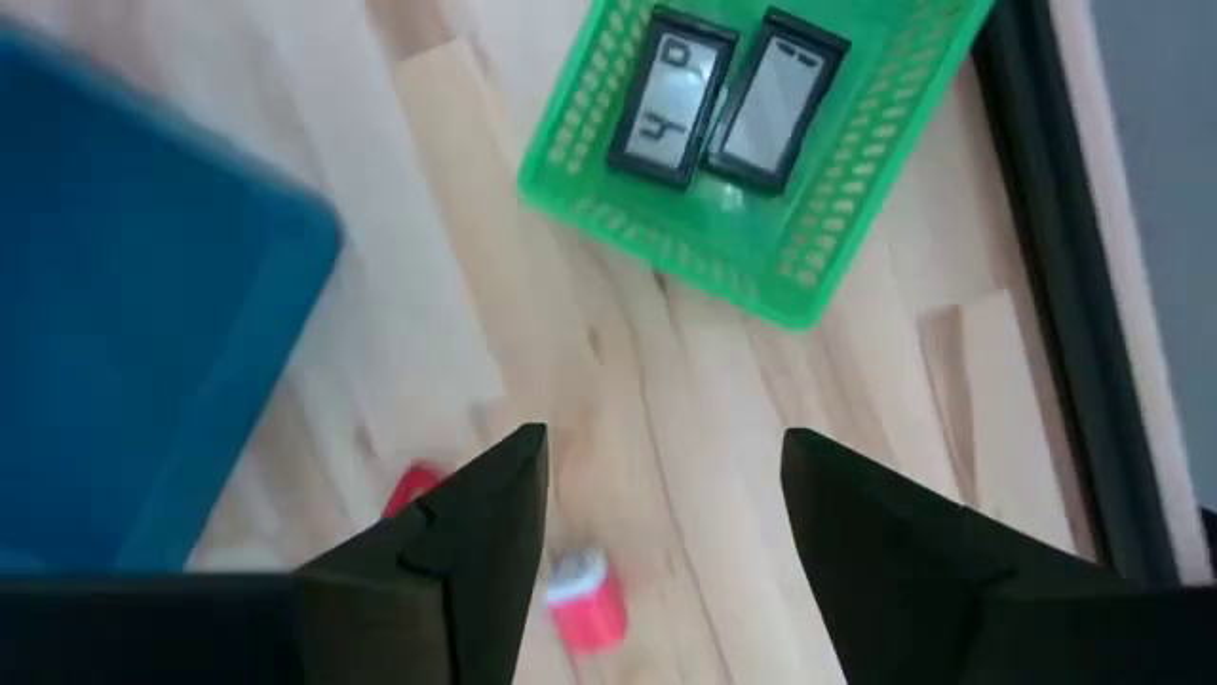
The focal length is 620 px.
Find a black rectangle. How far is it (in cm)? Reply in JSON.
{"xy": [687, 50], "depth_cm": 24.0}
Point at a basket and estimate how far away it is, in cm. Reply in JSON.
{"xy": [757, 248], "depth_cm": 26.0}
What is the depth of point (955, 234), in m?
0.258
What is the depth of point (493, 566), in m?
0.073
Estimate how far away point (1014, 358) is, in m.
0.264
